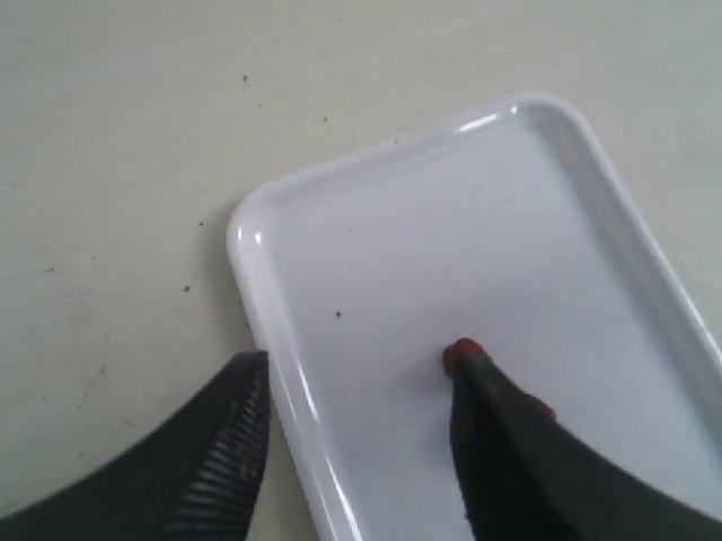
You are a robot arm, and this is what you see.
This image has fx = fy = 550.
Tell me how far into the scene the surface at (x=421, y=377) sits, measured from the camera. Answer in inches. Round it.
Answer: 10
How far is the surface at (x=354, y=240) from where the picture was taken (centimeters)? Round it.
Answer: 28
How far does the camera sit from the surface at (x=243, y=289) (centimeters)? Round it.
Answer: 27
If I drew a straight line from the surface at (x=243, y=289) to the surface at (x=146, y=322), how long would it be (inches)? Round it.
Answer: 2
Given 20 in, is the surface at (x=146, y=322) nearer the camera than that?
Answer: Yes.
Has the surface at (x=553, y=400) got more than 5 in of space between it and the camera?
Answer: Yes.
